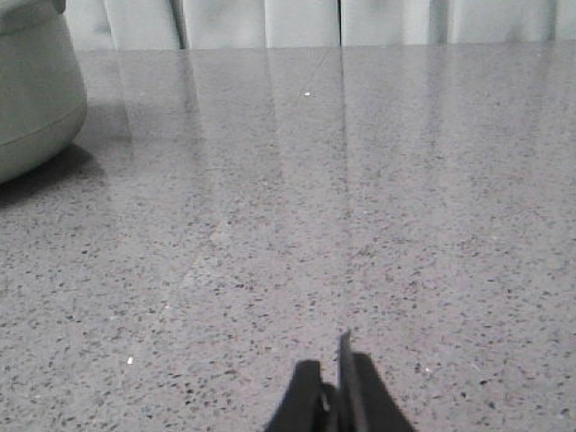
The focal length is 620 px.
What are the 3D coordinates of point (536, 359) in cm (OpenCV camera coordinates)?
(9.2, 5.3, 22.7)

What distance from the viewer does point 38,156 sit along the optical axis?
16.11 inches

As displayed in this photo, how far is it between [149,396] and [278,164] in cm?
22.4

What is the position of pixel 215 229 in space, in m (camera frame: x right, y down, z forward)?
(-0.040, 0.007, 0.345)

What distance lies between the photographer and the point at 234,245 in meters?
0.33

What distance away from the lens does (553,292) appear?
0.864 ft

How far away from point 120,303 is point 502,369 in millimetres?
166

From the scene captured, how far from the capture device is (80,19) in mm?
795

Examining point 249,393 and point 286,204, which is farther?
point 286,204

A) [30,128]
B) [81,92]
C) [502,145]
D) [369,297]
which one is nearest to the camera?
[369,297]

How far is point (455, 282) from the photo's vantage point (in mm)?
277

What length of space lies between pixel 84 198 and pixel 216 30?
437 millimetres

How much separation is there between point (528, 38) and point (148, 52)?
45.5 cm

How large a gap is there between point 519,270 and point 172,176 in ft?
0.77

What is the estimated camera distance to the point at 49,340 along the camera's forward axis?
0.27 m

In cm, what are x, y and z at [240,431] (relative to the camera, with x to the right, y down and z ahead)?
(-1.6, 7.2, 20.9)

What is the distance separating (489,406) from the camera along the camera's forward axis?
0.21m

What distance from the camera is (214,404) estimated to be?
0.725 feet

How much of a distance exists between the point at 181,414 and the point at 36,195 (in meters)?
0.24

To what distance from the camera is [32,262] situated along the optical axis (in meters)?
0.33

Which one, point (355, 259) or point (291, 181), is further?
point (291, 181)

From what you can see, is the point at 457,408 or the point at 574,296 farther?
the point at 574,296

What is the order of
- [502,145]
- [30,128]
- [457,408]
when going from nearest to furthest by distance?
1. [457,408]
2. [30,128]
3. [502,145]
